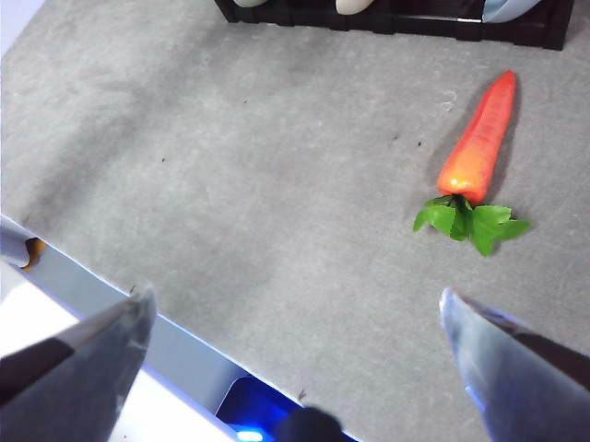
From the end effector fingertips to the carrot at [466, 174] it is 9.6 in.
